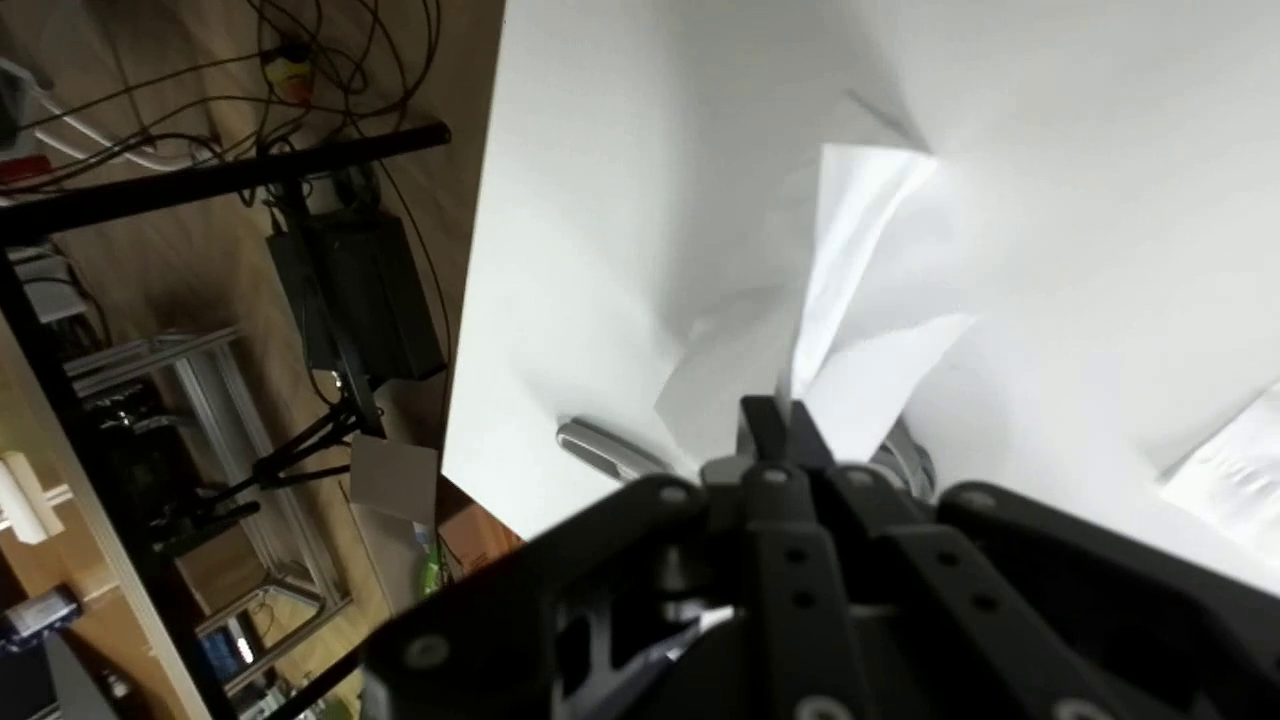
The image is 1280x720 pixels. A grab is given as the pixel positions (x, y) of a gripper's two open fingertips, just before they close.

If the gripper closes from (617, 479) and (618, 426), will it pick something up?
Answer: Yes

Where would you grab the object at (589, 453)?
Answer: [[584, 399], [613, 490]]

